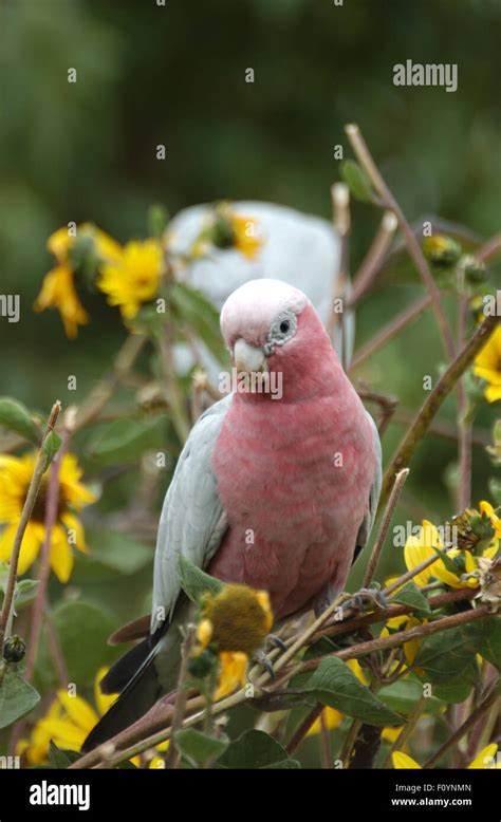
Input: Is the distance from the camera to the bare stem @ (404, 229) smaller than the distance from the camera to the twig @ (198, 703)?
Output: Nope
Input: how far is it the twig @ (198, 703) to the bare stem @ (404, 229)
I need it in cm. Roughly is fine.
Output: Approx. 34 centimeters
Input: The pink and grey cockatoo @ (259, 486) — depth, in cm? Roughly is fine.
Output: Approx. 104 centimeters
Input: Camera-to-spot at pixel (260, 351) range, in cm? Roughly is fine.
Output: Approx. 102 centimeters
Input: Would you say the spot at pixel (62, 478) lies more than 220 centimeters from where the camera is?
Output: Nope
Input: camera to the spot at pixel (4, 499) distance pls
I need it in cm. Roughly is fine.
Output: Approx. 99 centimeters
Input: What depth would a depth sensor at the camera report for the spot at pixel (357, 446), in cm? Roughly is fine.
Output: Approx. 104 centimeters
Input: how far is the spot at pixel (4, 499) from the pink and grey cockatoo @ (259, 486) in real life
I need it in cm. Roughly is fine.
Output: Approx. 15 centimeters
